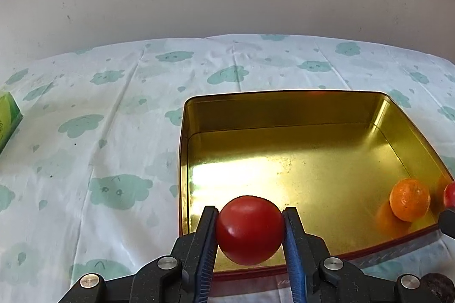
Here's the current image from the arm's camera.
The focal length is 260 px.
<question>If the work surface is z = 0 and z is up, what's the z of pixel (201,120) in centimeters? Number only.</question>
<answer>2.1</answer>
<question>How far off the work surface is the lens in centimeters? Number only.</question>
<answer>19.3</answer>
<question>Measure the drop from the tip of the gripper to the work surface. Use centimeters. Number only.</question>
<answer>7.7</answer>
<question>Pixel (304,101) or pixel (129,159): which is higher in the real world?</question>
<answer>pixel (304,101)</answer>
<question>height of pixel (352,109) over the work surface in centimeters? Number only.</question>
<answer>2.4</answer>
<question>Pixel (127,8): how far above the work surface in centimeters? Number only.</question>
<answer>4.9</answer>
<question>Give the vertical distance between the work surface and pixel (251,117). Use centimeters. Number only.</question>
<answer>1.8</answer>
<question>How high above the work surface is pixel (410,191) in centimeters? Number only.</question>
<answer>3.1</answer>
